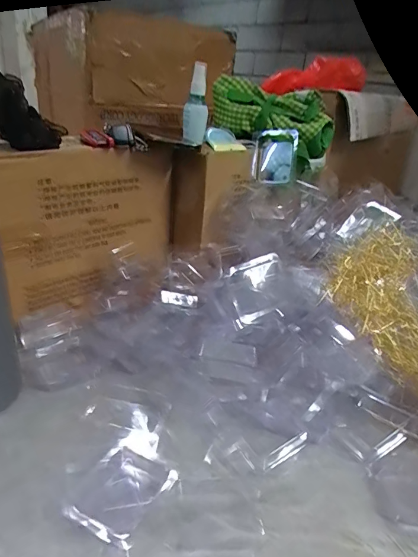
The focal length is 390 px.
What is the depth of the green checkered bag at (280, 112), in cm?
67.0
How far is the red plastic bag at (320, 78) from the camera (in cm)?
76.1
